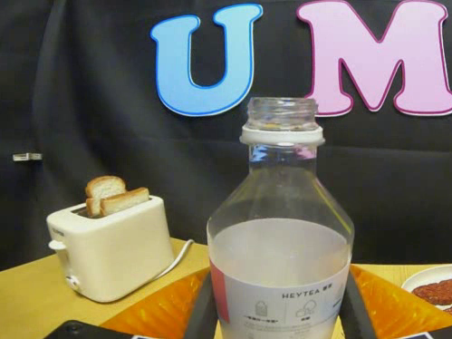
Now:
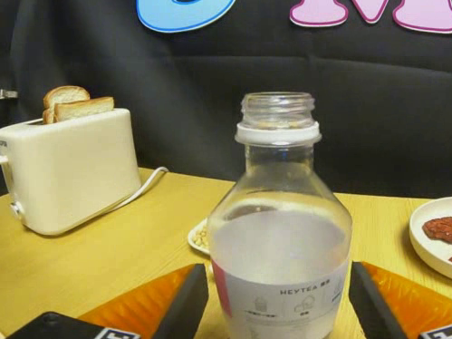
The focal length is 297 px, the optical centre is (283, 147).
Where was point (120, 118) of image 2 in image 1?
[156, 207]
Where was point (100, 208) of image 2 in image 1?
[143, 280]
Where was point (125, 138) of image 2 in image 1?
[160, 222]
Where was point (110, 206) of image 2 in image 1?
[152, 277]
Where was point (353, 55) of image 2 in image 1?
[357, 142]
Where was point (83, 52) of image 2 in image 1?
[107, 125]
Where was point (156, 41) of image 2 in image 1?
[177, 122]
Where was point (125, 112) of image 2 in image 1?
[159, 201]
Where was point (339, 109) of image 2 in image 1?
[345, 189]
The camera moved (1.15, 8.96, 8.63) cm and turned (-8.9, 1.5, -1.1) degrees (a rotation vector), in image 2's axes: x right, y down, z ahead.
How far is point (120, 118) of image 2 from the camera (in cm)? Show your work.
In image 1: (156, 207)
Lens distortion: too large to triangulate
Depth by eye ~ 41.1 cm
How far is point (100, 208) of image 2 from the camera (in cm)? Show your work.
In image 1: (143, 280)
Lens distortion: too large to triangulate
Depth by eye ~ 37.7 cm
